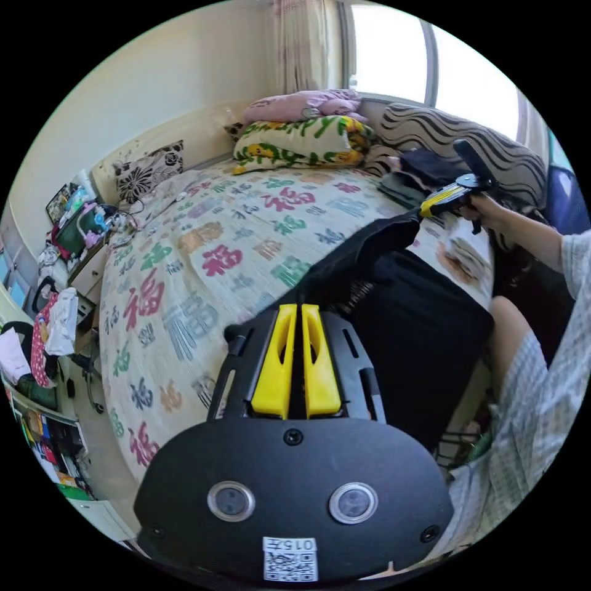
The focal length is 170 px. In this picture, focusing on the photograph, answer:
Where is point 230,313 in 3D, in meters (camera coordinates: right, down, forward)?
(-0.168, 0.032, 0.418)

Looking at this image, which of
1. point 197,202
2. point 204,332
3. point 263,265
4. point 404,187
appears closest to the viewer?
point 204,332

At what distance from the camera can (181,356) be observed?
1.179 feet

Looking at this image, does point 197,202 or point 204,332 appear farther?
point 197,202

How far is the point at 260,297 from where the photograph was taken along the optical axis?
43.9 centimetres

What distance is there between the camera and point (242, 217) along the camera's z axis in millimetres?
646

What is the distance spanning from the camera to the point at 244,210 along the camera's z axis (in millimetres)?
676

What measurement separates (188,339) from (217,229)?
46.0 cm

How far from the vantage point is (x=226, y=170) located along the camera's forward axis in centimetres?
109.0

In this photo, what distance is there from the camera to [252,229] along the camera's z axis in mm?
592

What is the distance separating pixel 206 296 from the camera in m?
0.448

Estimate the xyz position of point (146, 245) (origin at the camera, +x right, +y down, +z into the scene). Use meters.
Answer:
(-0.773, -0.287, 0.657)

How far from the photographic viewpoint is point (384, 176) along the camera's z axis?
2.314 ft

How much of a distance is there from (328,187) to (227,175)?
2.570ft

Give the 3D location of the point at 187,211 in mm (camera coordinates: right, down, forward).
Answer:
(-615, -503, 775)

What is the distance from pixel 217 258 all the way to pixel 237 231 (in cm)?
14.2

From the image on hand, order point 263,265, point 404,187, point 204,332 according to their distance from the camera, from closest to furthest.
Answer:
point 204,332, point 263,265, point 404,187

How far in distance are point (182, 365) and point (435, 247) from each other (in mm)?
901

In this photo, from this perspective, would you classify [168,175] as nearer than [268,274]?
No

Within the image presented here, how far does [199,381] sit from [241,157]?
1524 mm

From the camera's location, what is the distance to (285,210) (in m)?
0.644

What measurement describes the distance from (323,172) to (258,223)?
70.4 centimetres

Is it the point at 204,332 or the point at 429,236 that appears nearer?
the point at 204,332
